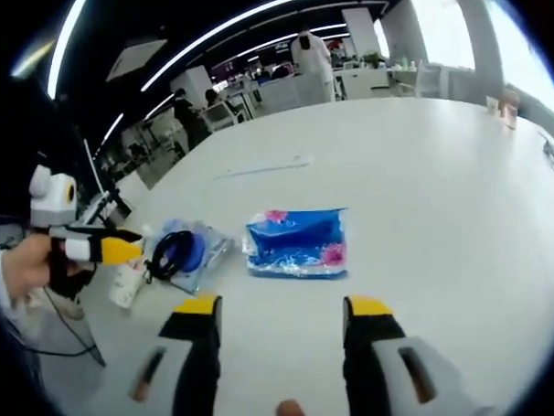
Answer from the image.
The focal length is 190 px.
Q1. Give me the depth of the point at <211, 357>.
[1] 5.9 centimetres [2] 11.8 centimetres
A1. 1

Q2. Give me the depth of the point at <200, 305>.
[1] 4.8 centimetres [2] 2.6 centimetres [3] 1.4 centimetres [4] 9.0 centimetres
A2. 4

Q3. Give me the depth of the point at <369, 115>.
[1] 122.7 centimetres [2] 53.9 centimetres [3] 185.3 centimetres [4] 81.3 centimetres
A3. 2

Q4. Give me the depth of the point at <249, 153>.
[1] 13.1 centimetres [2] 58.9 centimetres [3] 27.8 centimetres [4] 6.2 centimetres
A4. 2

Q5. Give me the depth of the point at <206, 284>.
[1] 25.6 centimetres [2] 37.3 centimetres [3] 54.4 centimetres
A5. 1

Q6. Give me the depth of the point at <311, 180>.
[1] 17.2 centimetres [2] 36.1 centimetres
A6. 2

